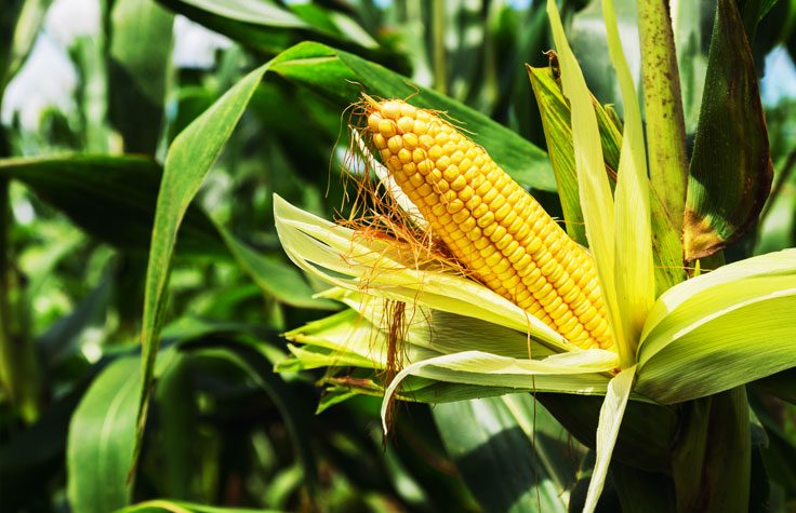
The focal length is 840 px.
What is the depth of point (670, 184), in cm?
43.1
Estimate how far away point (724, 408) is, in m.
0.408
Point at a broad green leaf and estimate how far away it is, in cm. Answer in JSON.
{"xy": [175, 206], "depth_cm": 45.7}
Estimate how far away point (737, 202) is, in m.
0.401
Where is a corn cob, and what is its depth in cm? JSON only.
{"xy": [490, 221], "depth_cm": 41.7}
